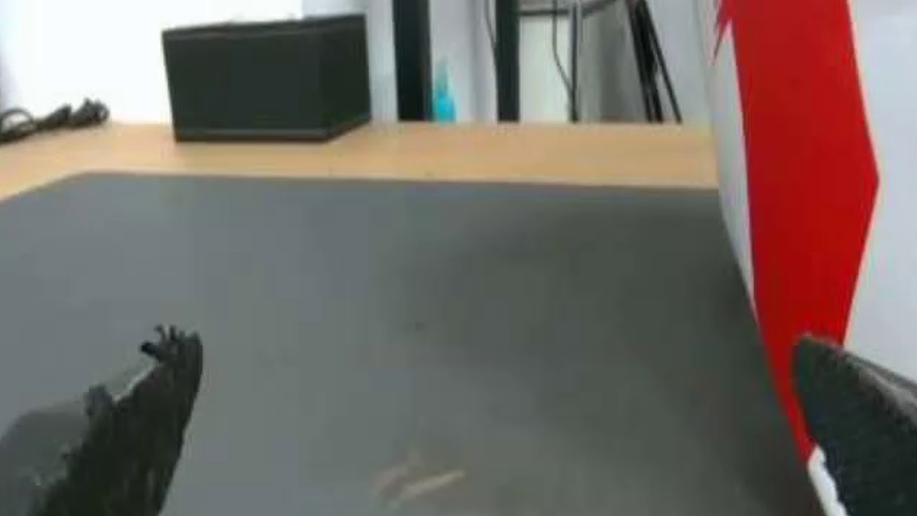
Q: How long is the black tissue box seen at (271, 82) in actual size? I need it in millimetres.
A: ~227mm
